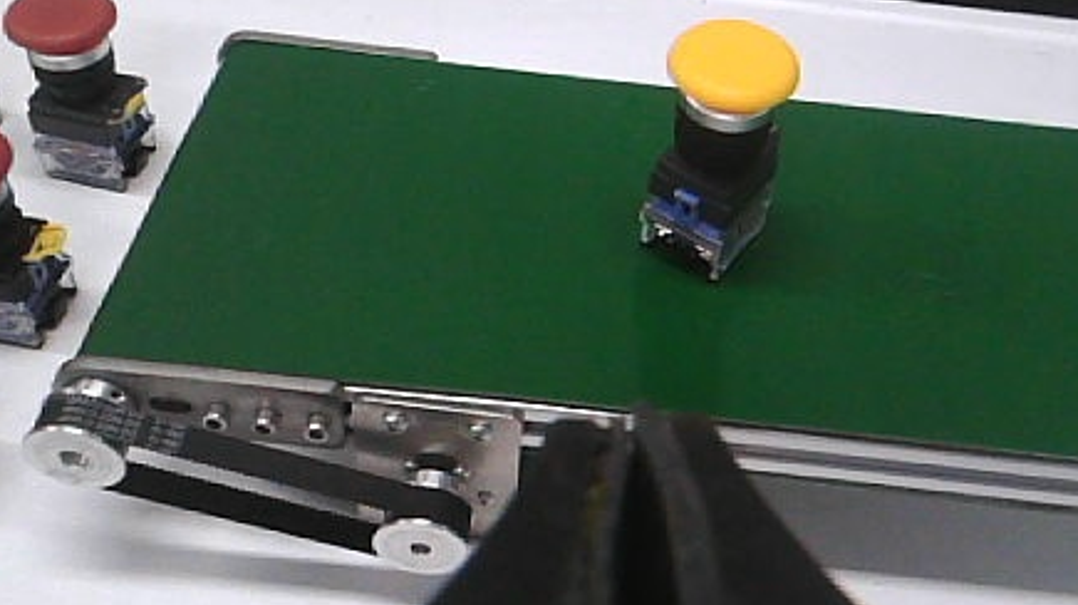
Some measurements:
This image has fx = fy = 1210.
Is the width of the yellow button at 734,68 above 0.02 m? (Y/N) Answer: Y
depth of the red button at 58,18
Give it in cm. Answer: 43.5 cm
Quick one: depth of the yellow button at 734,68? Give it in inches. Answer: 13.2 in
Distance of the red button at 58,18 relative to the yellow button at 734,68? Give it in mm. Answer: 254 mm
